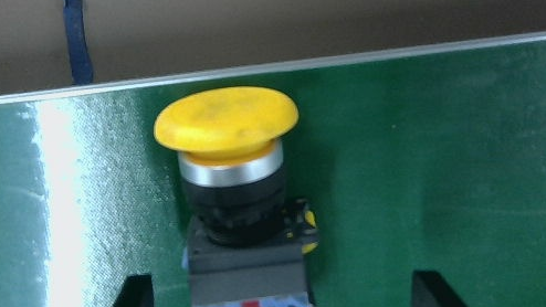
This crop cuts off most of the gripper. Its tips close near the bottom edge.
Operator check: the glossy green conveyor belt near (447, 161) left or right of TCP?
right
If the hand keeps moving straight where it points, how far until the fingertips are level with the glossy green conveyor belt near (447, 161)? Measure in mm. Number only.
8
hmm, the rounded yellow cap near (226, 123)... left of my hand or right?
left
